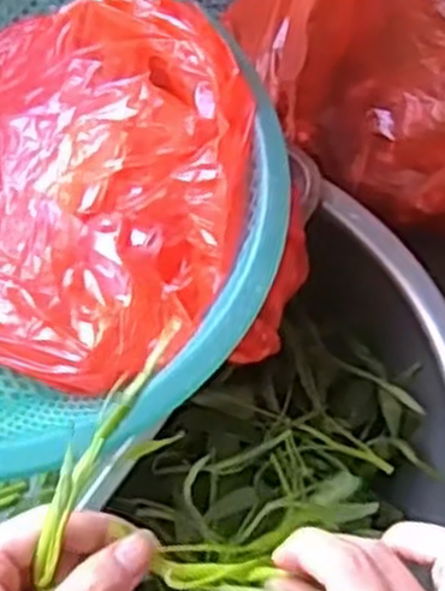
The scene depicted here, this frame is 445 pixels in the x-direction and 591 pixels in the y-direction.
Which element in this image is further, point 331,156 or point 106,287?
point 331,156

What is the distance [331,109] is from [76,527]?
1.394 ft

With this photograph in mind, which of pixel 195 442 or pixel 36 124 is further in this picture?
pixel 195 442

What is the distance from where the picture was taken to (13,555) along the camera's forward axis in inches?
13.79

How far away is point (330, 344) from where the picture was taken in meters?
0.729

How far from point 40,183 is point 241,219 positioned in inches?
5.44

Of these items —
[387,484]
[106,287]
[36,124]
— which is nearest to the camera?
[106,287]

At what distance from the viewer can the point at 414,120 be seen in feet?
2.108

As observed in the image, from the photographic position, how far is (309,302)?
0.734 metres

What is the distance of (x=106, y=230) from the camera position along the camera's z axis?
22.39 inches

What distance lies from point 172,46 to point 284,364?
10.26 inches

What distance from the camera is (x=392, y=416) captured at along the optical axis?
69.2 cm

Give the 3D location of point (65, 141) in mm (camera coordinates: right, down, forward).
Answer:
(-101, -100, 575)

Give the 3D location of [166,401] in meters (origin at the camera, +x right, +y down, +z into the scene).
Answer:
(-0.028, 0.052, 0.461)

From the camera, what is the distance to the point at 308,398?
2.272 ft

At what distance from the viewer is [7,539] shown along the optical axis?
13.94 inches

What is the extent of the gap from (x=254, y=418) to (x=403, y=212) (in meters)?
0.189

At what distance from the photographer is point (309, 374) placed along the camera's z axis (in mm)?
705

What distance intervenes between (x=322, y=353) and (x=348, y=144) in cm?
16.4

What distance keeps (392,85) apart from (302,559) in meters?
0.420

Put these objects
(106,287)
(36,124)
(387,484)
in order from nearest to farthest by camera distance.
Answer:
(106,287), (36,124), (387,484)

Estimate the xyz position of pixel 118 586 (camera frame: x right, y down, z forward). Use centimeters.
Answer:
(-3.9, 10.6, 34.7)
